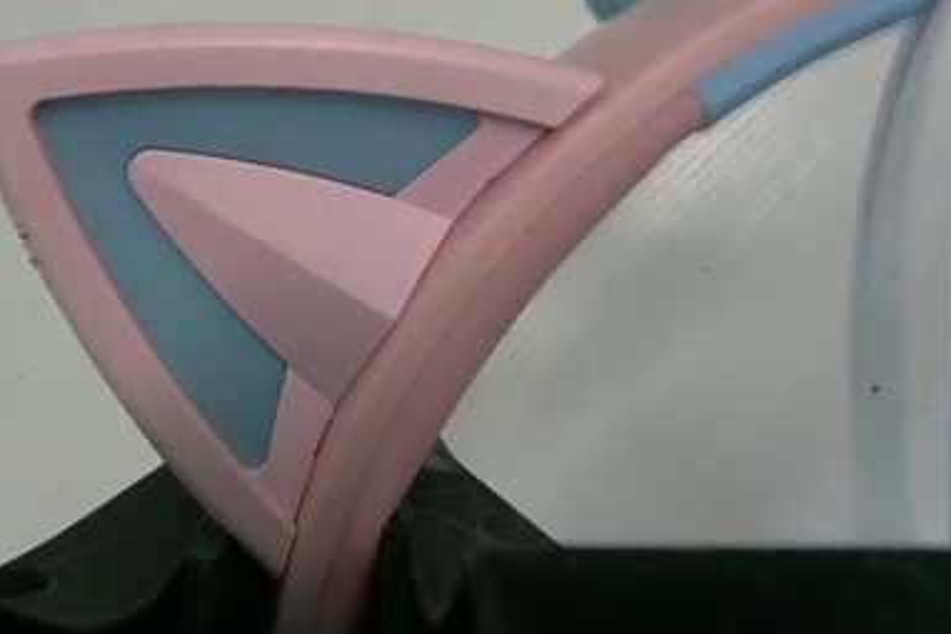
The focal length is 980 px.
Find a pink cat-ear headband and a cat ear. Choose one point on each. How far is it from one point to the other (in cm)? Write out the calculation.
Pink cat-ear headband: pixel (288, 228), depth ≈ 8.4 cm
Cat ear: pixel (233, 198), depth ≈ 8.4 cm
Difference in the image plane ≈ 0.5 cm
Depth difference = 8.4 − 8.4 = 0.0 cm
Total distance = √(difference in the image plane² + depth difference²) = √(0.5² + 0.0²) = 0.5 cm
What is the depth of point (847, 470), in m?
0.41
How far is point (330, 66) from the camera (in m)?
0.08
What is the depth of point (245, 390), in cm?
8.7
